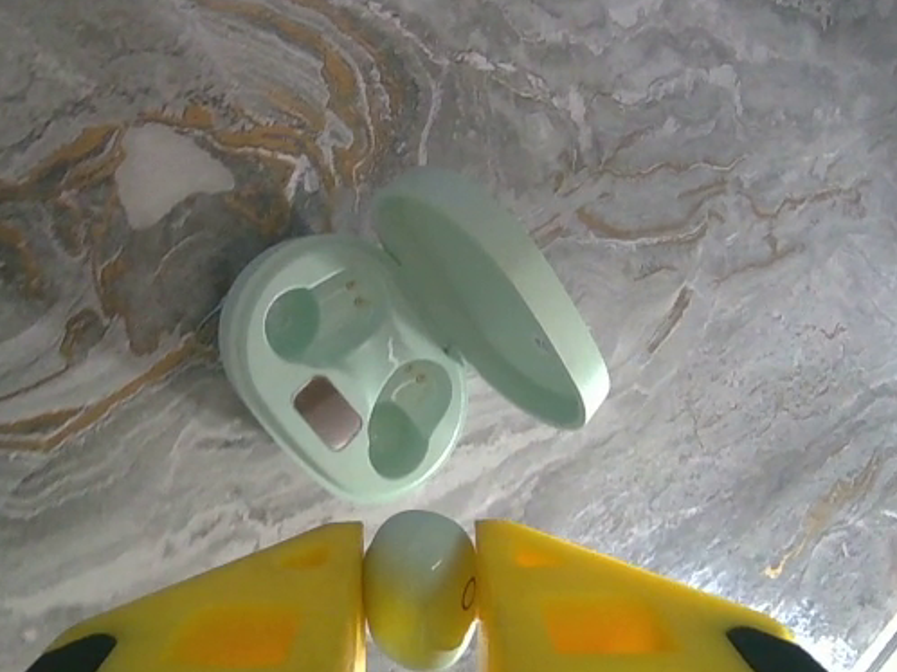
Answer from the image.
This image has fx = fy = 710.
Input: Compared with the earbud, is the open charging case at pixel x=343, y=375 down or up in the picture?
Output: up
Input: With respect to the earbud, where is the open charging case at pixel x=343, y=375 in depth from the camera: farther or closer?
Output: farther
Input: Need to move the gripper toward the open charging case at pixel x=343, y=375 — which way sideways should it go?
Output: left
